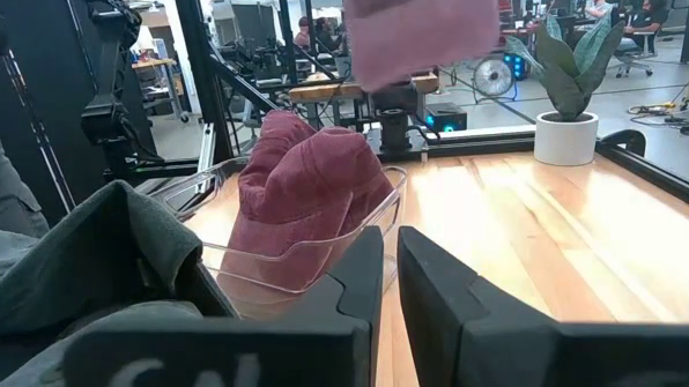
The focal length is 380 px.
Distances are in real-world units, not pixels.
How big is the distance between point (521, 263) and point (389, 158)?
0.40m

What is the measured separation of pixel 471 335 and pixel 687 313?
0.38 meters

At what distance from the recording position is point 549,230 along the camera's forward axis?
0.46 m

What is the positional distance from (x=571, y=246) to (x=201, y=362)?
47.6cm

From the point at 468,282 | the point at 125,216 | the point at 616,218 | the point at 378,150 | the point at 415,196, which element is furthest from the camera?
the point at 378,150

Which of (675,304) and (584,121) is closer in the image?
(675,304)

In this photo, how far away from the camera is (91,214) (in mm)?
269

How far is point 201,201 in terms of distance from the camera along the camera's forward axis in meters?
0.71

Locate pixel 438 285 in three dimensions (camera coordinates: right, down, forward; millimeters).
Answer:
(18, 18, 71)

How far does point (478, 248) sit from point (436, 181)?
227mm

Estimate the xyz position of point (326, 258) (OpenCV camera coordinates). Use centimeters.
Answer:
(-1.5, 5.4, 31.5)

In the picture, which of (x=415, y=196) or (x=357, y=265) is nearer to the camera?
(x=357, y=265)

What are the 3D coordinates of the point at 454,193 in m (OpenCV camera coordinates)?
(0.177, 0.000, 0.598)

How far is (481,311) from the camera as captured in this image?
61mm

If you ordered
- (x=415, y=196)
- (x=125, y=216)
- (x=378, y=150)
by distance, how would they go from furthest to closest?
(x=378, y=150) → (x=415, y=196) → (x=125, y=216)

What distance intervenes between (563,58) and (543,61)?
0.03 metres

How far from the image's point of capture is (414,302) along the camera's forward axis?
86 millimetres

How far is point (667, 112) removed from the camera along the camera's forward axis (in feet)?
10.60

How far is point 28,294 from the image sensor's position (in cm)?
26.9

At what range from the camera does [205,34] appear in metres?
0.71

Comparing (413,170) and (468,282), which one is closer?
(468,282)

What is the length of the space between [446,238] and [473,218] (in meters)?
0.06

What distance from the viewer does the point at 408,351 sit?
313mm
